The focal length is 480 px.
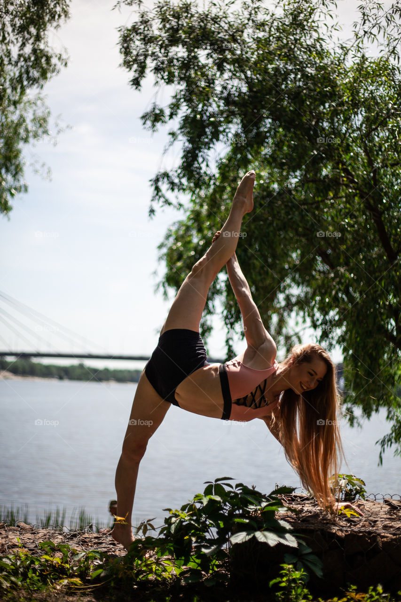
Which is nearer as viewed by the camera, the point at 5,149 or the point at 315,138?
the point at 315,138

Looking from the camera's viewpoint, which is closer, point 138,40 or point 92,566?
point 92,566

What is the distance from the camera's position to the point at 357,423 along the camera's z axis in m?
4.66

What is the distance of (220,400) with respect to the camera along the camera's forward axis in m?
2.26

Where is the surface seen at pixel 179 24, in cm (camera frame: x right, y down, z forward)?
(-19, -256, 448)

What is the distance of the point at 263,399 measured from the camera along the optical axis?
2424mm

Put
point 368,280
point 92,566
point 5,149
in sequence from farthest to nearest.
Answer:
point 5,149, point 368,280, point 92,566

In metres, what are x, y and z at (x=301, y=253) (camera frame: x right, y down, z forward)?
(0.99, -0.46, 4.75)

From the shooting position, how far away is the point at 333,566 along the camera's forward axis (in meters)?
2.08

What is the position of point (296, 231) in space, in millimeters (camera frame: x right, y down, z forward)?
(904, -658, 4555)

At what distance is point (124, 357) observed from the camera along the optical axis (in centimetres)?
2183

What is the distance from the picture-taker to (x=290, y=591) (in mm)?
1857

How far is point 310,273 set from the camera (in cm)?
489

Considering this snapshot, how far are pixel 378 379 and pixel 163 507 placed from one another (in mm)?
2946

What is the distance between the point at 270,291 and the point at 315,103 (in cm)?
185

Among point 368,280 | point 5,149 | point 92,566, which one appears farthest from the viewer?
point 5,149

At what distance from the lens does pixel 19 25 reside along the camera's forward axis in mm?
4867

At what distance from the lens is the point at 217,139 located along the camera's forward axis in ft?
13.8

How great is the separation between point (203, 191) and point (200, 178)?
1.34 m

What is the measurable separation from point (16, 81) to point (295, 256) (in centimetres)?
362

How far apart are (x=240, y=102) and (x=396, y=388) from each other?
301 centimetres

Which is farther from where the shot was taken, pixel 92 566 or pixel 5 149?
pixel 5 149

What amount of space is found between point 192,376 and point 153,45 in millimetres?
3529
